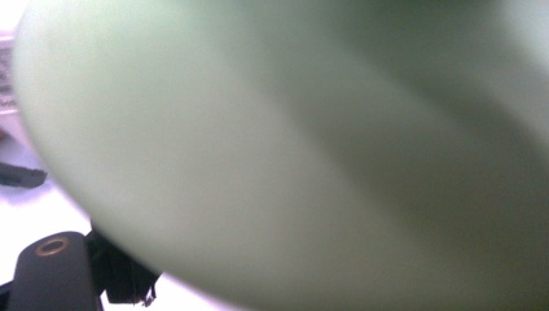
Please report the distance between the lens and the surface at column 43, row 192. Estimated at 28.9 cm.
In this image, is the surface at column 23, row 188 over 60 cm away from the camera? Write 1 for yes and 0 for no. 0
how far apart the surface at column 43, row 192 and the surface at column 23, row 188 Estimated: 2.1 cm.
